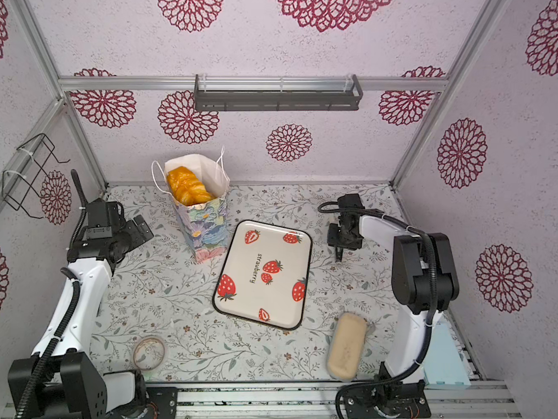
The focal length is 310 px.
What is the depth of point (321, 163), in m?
1.23
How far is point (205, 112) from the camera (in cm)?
104.4
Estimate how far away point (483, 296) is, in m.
0.85
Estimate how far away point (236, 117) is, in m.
1.06
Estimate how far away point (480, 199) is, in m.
0.87
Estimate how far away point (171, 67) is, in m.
0.93
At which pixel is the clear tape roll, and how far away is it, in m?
(150, 350), 0.843 m
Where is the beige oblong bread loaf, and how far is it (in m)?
(349, 334), 0.838 m
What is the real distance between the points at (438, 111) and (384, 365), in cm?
80.8
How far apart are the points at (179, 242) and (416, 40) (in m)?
0.93
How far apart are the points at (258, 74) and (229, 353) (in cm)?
81.2
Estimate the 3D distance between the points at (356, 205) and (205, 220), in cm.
42.1
